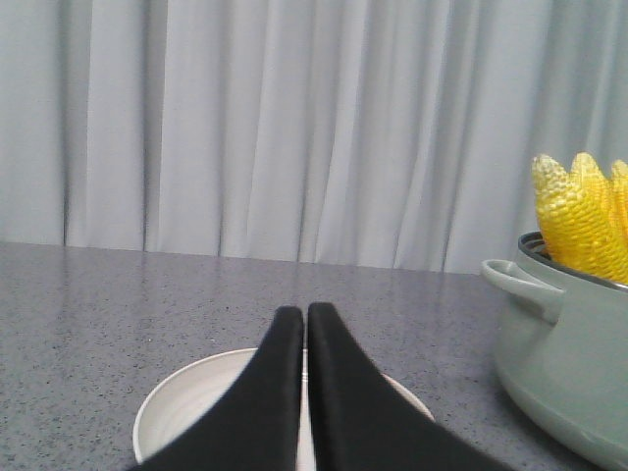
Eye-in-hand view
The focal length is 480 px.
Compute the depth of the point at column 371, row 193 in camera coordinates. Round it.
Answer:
Roughly 77 cm from the viewpoint.
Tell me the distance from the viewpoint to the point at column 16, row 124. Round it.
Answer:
Depth: 72 cm.
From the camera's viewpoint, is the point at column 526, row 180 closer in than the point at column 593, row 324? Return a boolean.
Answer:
false
